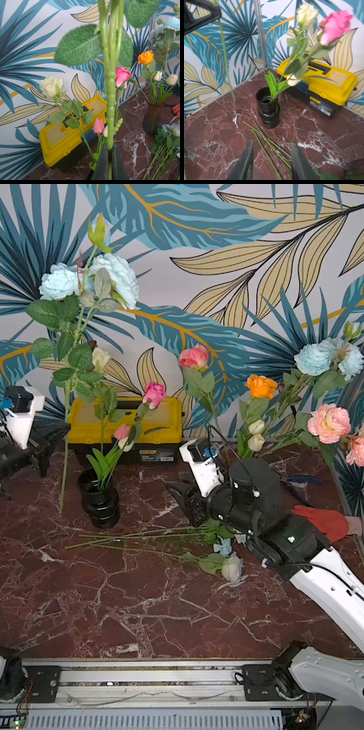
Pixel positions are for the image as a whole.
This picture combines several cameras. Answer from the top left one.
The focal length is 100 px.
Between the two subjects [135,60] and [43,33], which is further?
[135,60]

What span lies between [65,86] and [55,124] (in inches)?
7.09

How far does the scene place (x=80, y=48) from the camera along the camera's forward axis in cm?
7.2

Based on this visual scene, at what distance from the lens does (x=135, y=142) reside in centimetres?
51.7

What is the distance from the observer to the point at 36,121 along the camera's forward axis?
537mm

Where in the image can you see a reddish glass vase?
(153,115)

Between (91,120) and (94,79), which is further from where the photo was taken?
(94,79)

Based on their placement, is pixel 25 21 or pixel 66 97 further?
pixel 66 97

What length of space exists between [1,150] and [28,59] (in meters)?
0.382

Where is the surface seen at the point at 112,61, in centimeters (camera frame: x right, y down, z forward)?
(1.5, -1.8, 6.6)

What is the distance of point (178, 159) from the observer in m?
0.396

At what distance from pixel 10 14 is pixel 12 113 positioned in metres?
0.335

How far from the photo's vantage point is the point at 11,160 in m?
0.544

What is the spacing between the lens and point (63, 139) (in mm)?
455

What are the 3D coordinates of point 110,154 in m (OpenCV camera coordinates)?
(0.018, 0.051, 0.083)

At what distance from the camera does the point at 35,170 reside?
57.3 centimetres

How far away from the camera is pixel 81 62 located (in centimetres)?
7.6

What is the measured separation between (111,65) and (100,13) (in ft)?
0.097
